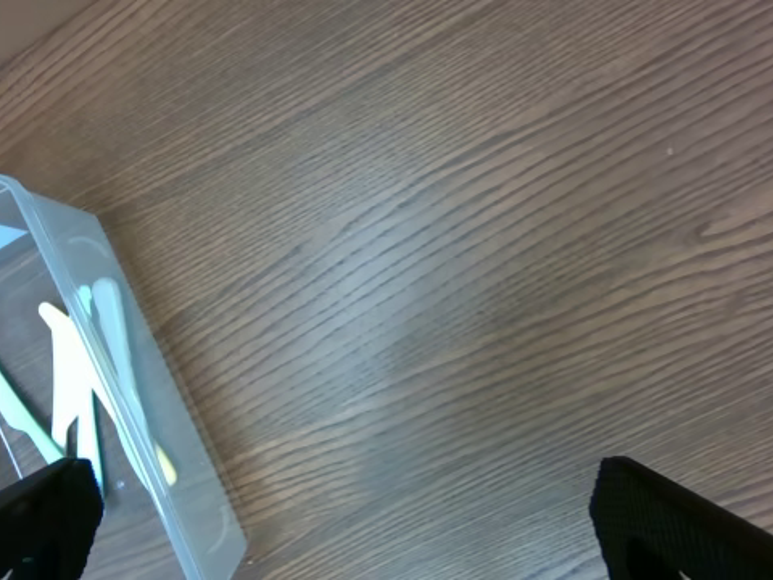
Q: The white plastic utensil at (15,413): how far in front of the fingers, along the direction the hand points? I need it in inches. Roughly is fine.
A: 11 in from the fingertips.
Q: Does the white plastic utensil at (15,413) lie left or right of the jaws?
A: Looks like left.
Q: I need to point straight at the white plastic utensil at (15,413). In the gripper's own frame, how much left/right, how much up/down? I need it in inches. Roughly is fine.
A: It's 10 in to the left and 8 in down.
